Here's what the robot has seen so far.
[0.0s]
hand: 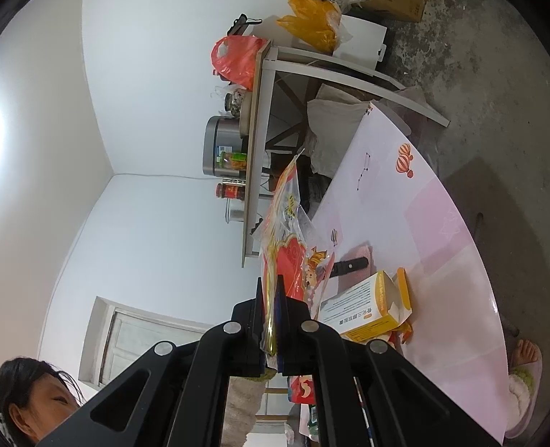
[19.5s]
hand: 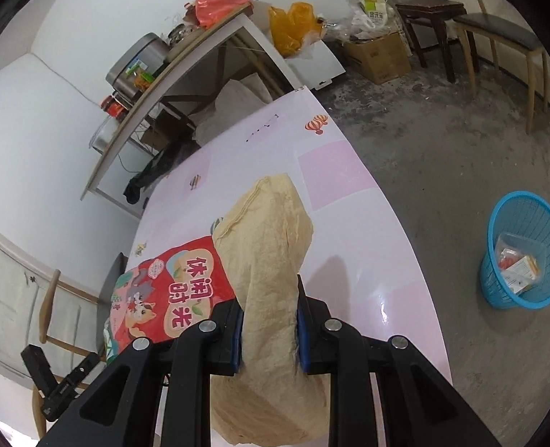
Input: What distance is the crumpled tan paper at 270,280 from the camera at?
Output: 0.08 m
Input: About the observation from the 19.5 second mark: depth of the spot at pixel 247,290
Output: 0.09 m
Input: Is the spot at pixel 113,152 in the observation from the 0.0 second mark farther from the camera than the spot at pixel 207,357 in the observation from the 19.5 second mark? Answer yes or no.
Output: Yes
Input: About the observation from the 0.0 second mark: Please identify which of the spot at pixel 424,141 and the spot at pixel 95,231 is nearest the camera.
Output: The spot at pixel 424,141
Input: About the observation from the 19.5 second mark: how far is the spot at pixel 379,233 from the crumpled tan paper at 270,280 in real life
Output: 0.12 m
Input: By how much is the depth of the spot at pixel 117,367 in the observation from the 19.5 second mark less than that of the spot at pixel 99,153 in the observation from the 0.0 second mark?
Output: 1.96 m
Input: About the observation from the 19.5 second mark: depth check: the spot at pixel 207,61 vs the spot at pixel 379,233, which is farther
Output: The spot at pixel 207,61
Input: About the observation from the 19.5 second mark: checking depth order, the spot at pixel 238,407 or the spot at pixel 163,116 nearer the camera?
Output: The spot at pixel 238,407
